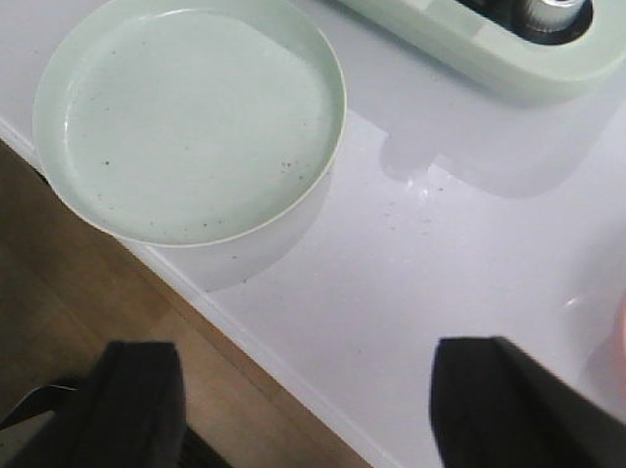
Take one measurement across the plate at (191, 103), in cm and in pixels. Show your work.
Actual span ~ 18.6 cm
Edge pixels: (34, 111), (345, 111)
Apparent span = 345 - 34 = 311 px
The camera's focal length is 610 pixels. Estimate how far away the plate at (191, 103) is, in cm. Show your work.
Distance = focal length * actual span / apparent span = 610 * 18.6 / 311 = 36.5 cm
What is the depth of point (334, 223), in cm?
35.6
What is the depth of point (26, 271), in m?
1.197
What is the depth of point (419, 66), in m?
0.394
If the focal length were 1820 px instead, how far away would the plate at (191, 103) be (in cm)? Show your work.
Distance = focal length * actual span / apparent span = 1820 * 18.6 / 311 = 108.8 cm
